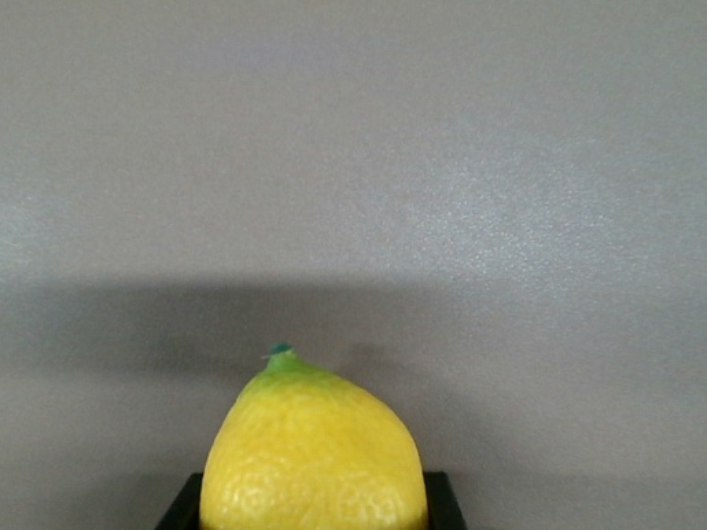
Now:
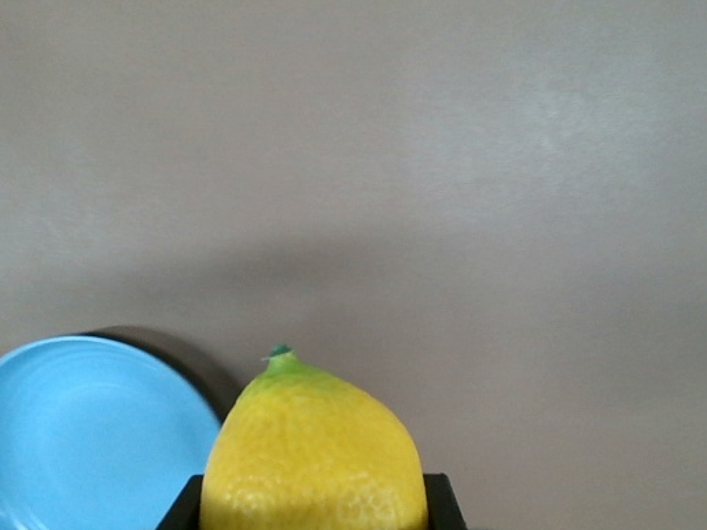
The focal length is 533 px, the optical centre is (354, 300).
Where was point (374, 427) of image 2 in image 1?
moved
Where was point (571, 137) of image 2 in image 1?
[341, 89]
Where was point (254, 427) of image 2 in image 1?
moved
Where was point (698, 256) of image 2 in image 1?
[545, 359]
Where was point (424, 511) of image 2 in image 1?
on the gripper
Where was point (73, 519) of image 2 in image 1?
out of view
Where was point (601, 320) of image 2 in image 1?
hidden
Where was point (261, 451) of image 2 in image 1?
moved
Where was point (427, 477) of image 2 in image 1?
on the gripper
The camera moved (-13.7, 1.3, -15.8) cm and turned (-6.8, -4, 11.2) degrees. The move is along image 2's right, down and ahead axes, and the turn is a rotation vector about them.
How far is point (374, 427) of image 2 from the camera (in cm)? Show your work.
Match in image 1: it moved, so can't triangulate
Depth ≈ 13.2 cm
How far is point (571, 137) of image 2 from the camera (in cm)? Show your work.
Match in image 1: (341, 89)
Lens distortion: small
Without the rotation = (341, 89) rotated by (6.8, 4, -11.2) degrees = (329, 16)
Disparity in x = 329 - 571 = -242 px
Pixels from centre = 329 - 354 = -25 px
Depth = (focal length * move right - pixels from centre * move ahead) / disparity = (533 * (-13.7) - (-25) * (-15.8)) / (-242) = (-7302.1 - 395) / (-242) = -7697.1 / (-242) = 31.8 cm
